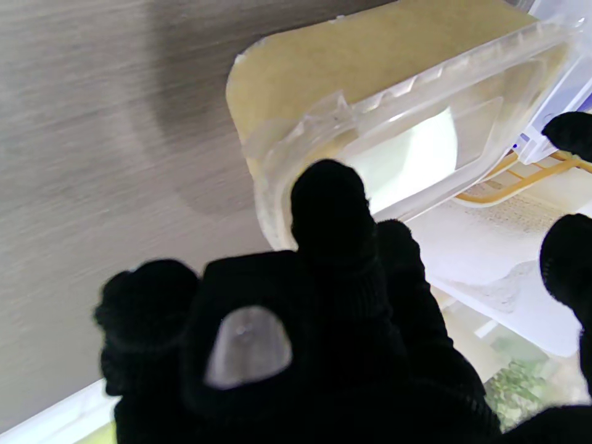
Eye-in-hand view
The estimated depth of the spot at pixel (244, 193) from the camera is 20.8 centimeters.
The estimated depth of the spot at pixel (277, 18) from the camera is 13.1 centimeters.
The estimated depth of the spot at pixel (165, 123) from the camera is 14.5 centimeters.
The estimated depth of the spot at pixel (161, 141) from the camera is 15.0 centimeters.
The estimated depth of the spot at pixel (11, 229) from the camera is 14.9 centimeters.
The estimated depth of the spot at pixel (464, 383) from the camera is 8.3 centimeters.
